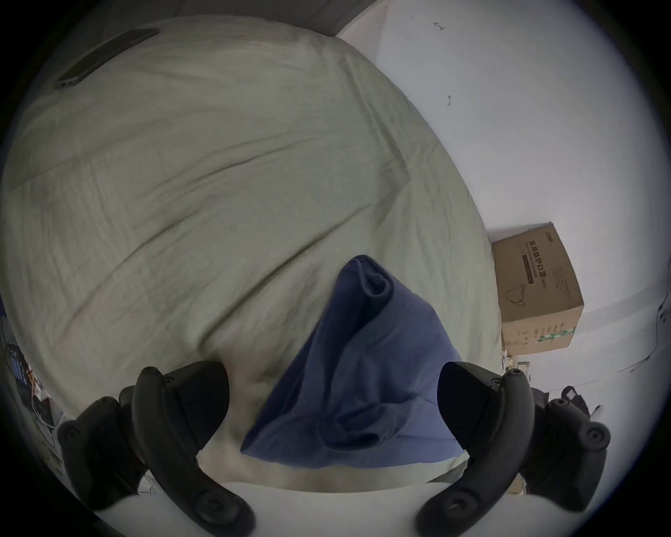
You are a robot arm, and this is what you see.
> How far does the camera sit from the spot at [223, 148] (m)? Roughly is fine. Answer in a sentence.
Seen from the camera, the spot at [223, 148] lies at a depth of 0.10 meters.
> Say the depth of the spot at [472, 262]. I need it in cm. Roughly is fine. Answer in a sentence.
The depth of the spot at [472, 262] is 45 centimeters.
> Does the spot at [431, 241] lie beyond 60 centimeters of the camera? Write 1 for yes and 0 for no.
0
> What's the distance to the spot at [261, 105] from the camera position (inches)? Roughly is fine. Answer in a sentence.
The spot at [261, 105] lies at roughly 5 inches from the camera.
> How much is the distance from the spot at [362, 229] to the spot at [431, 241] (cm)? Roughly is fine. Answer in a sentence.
Going straight from the spot at [362, 229] to the spot at [431, 241] covers 15 centimeters.
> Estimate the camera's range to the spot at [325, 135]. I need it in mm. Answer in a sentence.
The spot at [325, 135] lies at roughly 172 millimeters from the camera.
